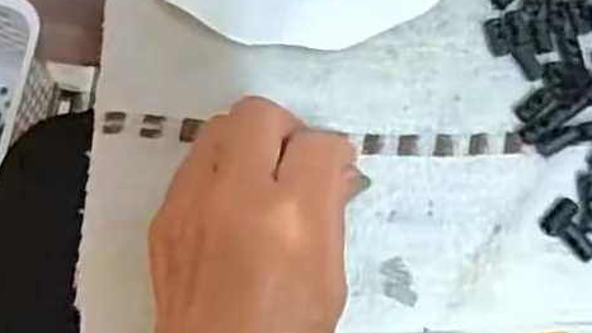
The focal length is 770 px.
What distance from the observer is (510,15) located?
0.381 metres

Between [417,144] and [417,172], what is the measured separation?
1.4cm

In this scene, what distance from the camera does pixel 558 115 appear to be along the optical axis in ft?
1.197

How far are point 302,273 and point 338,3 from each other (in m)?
0.153

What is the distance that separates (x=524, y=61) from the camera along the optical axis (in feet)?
1.236

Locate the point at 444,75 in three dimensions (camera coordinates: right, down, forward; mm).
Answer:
(73, -45, 377)

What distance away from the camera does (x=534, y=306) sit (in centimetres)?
34.9

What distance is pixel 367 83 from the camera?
1.229 ft

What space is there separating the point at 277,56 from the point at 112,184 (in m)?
0.098

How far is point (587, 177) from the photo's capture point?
14.23 inches

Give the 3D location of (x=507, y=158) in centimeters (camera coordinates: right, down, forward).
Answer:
(10.1, -0.5, 36.6)

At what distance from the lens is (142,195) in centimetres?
35.7

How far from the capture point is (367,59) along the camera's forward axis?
1.235ft

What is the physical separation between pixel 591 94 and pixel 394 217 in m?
0.114

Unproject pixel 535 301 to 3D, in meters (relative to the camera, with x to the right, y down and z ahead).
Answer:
(0.107, 0.059, 0.349)

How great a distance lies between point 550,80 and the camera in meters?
0.373
